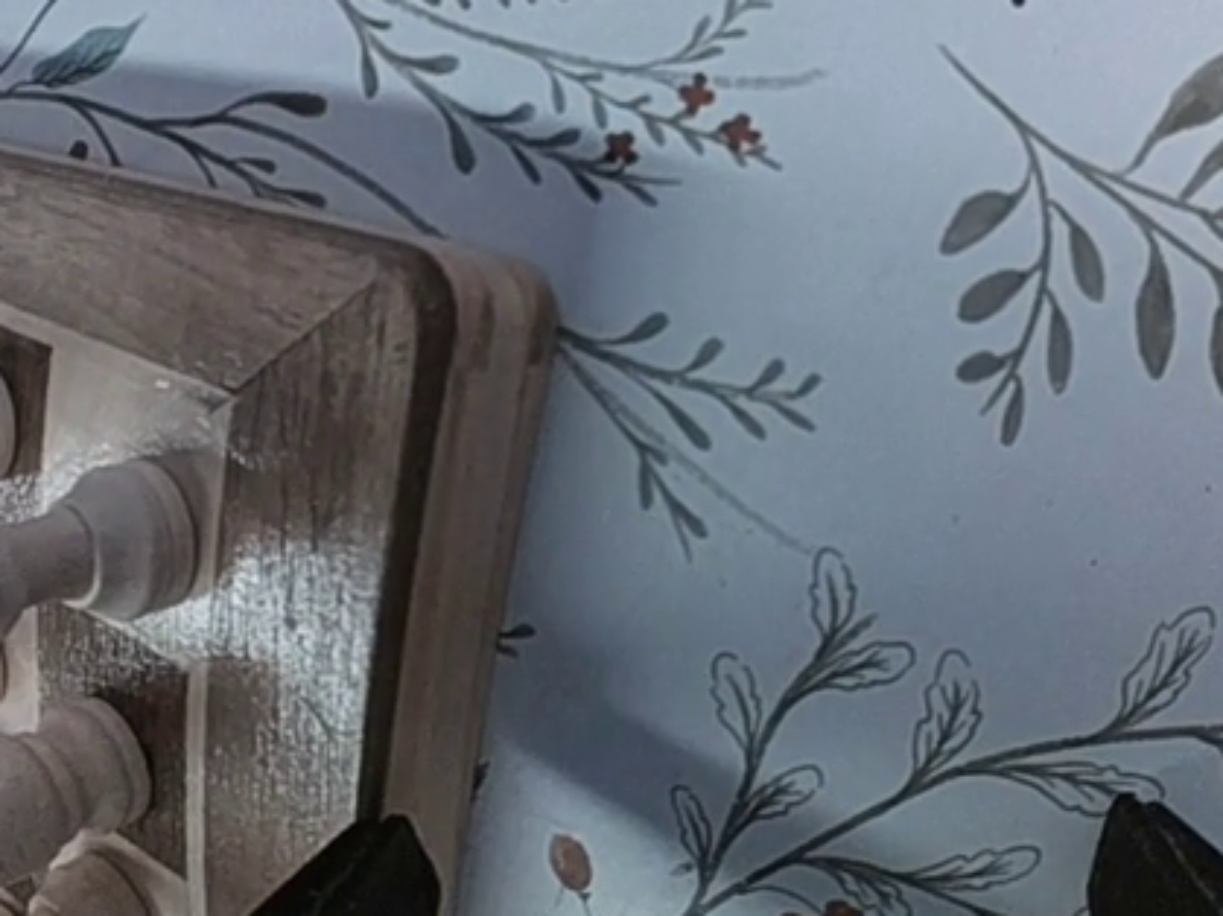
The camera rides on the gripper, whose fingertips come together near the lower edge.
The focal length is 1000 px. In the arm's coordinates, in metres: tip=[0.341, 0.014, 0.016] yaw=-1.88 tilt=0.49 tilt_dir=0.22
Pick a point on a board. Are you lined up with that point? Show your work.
Board: pixel (334, 383)
Spot straight below the gripper: (781, 824)
Gap right in the picture ≈ -0.035 m
Gap up in the picture ≈ 0.052 m
Picture right, in the arm's axes = (cos(yaw), sin(yaw)) = (cos(-1.88), sin(-1.88)) = (-0.304, -0.953)
Picture up, in the arm's axes = (-sin(yaw), cos(yaw)) = (0.953, -0.304)
Move = gap right * picture right + gap up * picture up = -0.035 * (-0.304, -0.953) + 0.052 * (0.953, -0.304) = (0.060, 0.018) m
New position = tip + move = (0.341, 0.014) + (0.060, 0.018) = (0.401, 0.032) m
Length of the move = sqrt(0.060^2 + 0.018^2) = 0.063 m
Lined up (within 0.02 m)? 0.063 >= 0.02, so no
